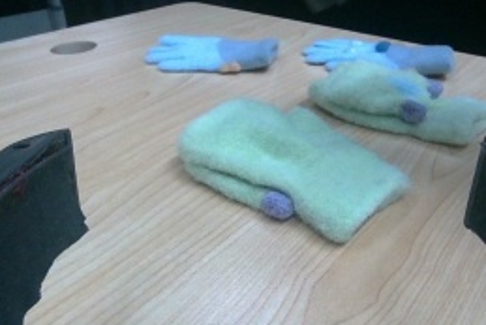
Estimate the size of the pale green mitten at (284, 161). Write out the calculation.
True span ≈ 10.6 cm
Edge pixels: (199, 118), (378, 208)
Span in pixels = √((378 − 199)² + (208 − 118)²) = 200 px
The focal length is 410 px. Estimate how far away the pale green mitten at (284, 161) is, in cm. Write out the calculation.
Depth = focal length × true span / span in pixels = 410 × 10.6 / 200 = 21.7 cm
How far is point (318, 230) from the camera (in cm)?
18.9
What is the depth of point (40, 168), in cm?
8.1
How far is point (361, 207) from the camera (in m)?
0.183
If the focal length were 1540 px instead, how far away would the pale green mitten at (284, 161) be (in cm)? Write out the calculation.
Depth = focal length × true span / span in pixels = 1540 × 10.6 / 200 = 81.6 cm
